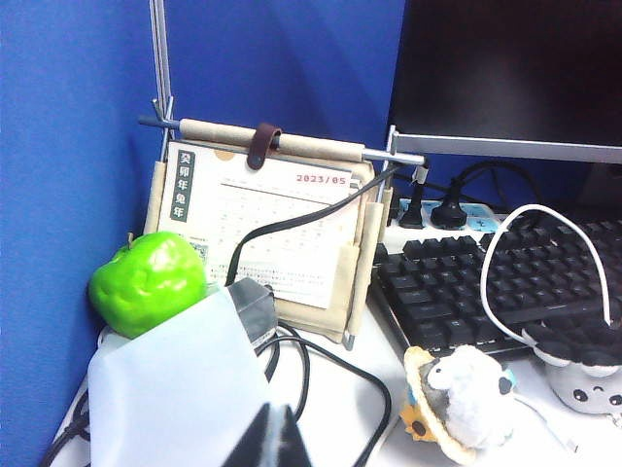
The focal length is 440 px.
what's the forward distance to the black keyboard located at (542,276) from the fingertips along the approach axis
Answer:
around 27.9cm
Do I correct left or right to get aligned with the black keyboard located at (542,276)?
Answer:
right
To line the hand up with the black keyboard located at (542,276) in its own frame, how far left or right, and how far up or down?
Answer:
right by 21.4cm / down by 15.4cm
